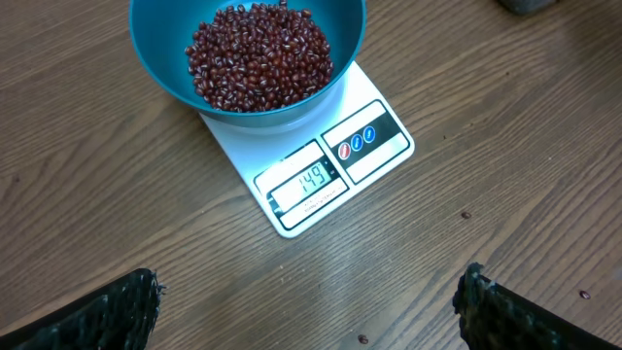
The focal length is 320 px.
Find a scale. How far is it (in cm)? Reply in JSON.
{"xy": [309, 160], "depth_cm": 28.4}
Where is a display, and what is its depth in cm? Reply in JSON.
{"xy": [312, 179], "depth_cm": 28.3}
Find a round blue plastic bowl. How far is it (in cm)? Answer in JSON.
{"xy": [165, 19], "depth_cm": 24.8}
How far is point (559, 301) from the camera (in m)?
0.283
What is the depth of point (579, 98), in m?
0.334
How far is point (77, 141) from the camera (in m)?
0.300
